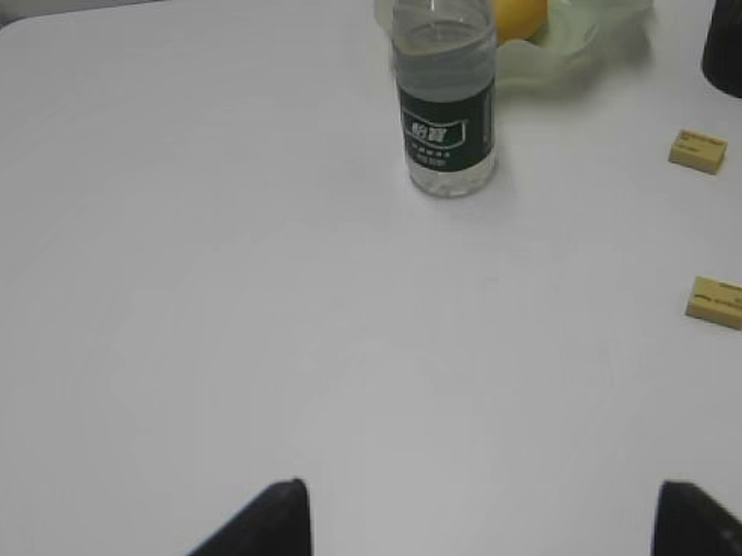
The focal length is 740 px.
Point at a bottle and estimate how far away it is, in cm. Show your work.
Position in the image: (443, 38)
Edges: (399, 98), (493, 98)
Span in the image = 493 - 399 = 94 px
True span ≈ 5.5 cm
Depth = focal length × true span / span in the image = 740 × 5.5 / 94 = 43.3 cm
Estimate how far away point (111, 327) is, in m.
0.431
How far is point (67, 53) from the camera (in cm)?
59.7
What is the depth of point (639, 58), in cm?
56.0
